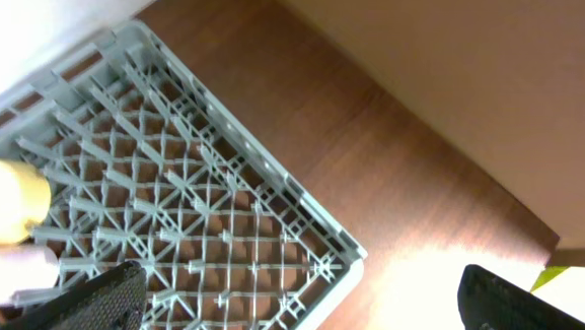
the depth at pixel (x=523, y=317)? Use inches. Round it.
3 in
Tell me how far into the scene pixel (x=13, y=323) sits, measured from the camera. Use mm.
62 mm
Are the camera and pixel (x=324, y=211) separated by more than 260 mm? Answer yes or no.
yes
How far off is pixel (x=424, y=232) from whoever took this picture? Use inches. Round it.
20 in
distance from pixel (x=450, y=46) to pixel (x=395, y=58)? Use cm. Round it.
10 cm
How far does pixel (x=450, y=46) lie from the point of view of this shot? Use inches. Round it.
16 in
